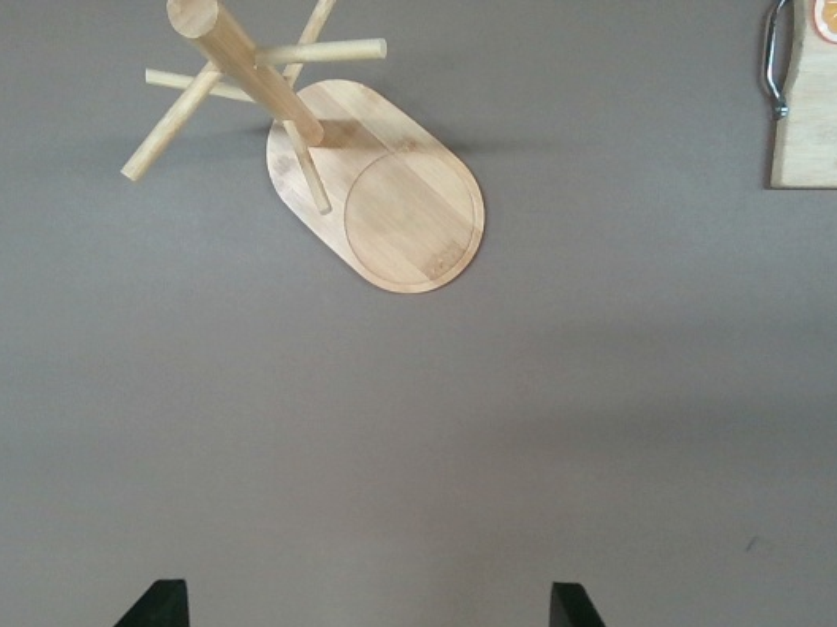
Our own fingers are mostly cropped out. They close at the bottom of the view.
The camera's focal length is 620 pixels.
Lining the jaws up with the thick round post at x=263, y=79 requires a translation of 3.1 in left and 9.1 in up.
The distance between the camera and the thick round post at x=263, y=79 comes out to 14.6 in.
